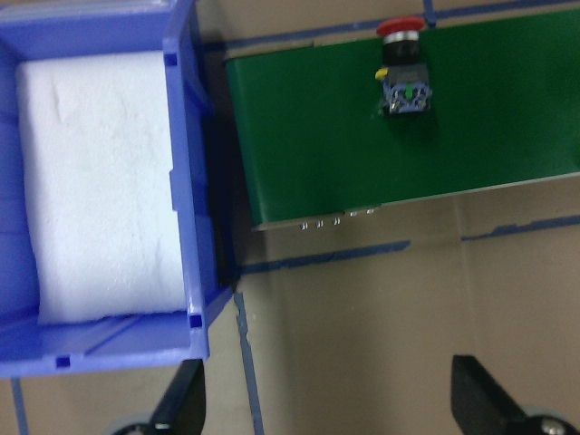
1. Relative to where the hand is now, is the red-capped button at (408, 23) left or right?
right
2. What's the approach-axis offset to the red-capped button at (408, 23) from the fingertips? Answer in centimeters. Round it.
23 cm
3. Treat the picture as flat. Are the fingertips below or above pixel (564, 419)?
above
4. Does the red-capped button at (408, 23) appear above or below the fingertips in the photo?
above
